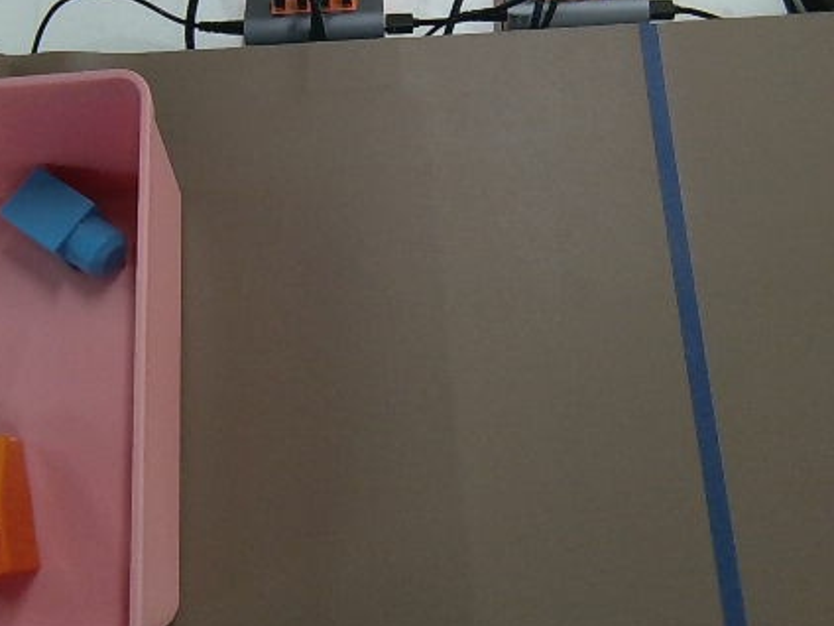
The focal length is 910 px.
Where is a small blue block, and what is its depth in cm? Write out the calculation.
Position in the image: (46, 209)
Edges: (18, 190), (123, 262)
Span in the image = sqrt((123 - 18)**2 + (262 - 190)**2) = 127 px
Actual span ~ 6.3 cm
Depth = focal length * actual span / span in the image = 910 * 6.3 / 127 = 45.1 cm
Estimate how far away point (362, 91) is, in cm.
50.4
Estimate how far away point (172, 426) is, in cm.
42.0
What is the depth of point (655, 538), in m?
0.422
